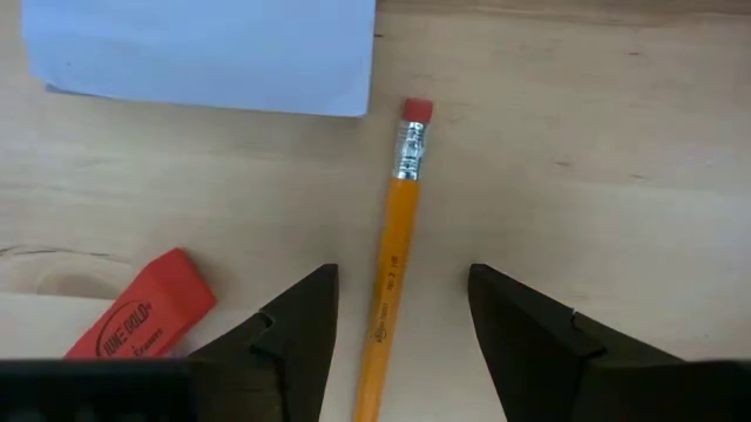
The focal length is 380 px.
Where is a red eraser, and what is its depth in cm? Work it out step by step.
Location: (142, 317)
Opposite edges: (118, 298), (172, 347)
Size in pixels = sqrt((172 - 118)^2 + (347 - 298)^2) = 73 px
Physical size ≈ 2.1 cm
Depth = focal length * physical size / size in pixels = 380 * 2.1 / 73 = 10.9 cm
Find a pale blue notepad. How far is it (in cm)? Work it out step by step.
Location: (207, 53)
Opposite edges: (28, 58), (371, 58)
Size in pixels = 371 - 28 = 343 px
Physical size ≈ 7.9 cm
Depth = focal length * physical size / size in pixels = 380 * 7.9 / 343 = 8.8 cm
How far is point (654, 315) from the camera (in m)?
0.11
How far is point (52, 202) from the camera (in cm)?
10.7
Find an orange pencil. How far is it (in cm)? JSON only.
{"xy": [390, 281], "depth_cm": 10.9}
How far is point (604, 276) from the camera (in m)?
0.11
